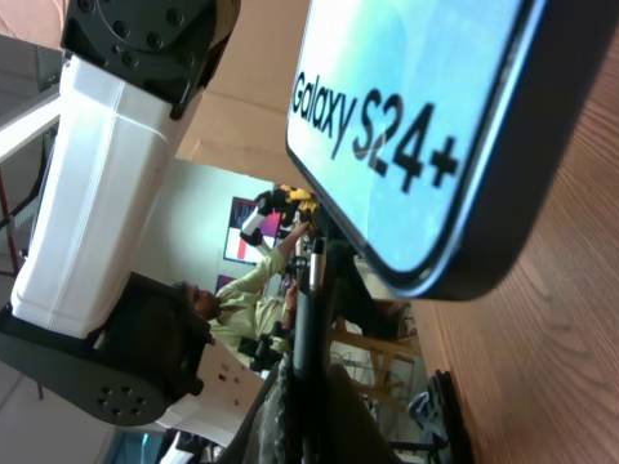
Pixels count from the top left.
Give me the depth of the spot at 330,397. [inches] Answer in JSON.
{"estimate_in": 2.9}
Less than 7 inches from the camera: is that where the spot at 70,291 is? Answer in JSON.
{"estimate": false}
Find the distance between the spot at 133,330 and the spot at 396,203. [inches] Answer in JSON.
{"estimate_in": 11.8}
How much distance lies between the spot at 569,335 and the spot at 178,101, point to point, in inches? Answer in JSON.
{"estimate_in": 14.6}
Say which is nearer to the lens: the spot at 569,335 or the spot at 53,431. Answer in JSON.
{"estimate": "spot at 569,335"}
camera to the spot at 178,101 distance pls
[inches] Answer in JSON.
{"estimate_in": 7.8}
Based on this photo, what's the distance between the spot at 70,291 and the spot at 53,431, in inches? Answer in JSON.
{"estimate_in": 179.8}
